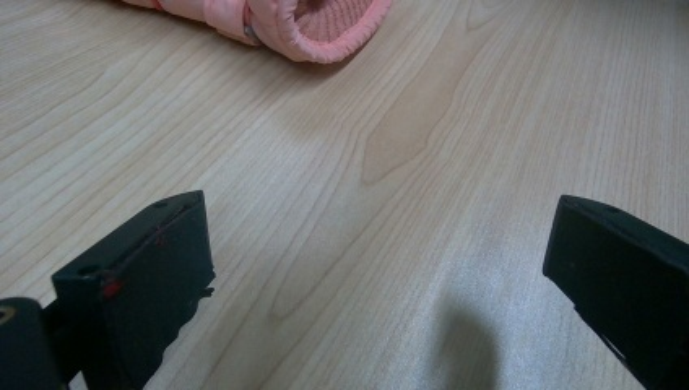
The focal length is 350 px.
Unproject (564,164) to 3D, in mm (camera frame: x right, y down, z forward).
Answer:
(94, -13, 149)

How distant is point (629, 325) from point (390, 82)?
135mm

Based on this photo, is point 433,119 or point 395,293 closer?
point 395,293

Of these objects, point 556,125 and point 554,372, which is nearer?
point 554,372

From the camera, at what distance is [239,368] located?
0.097m

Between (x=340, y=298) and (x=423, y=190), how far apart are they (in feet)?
0.174

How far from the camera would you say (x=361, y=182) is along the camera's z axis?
0.136 m

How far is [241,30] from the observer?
0.158 m

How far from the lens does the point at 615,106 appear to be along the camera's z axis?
0.572 feet

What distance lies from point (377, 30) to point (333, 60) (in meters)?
0.046

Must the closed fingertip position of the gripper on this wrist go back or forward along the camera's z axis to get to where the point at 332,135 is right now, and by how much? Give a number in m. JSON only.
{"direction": "forward", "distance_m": 0.035}

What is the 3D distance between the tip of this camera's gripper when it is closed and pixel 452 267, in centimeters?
3.2

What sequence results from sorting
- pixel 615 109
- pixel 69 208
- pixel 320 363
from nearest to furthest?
pixel 320 363 → pixel 69 208 → pixel 615 109

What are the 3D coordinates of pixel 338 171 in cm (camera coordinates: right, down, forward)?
(-0.2, -0.9, 13.8)

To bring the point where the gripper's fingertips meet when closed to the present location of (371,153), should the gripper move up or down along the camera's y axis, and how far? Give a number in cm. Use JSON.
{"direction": "up", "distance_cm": 2.5}

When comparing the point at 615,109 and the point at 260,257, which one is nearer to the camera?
the point at 260,257

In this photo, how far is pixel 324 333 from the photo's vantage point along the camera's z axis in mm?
104

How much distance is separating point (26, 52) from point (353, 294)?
0.615 ft

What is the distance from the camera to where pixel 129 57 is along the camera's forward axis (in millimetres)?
167

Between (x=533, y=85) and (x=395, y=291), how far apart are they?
0.135 m

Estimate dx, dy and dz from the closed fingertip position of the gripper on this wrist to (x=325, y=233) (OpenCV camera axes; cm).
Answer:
(-1.6, 0.6, 0.9)

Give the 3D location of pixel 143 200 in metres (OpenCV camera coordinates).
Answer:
(-0.071, 0.002, 0.124)

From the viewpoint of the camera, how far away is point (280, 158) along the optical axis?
0.140 metres

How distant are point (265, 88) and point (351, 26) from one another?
0.054 m

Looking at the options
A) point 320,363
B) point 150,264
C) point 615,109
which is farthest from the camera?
point 615,109

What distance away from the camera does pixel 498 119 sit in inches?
6.38

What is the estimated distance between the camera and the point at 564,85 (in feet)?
0.593
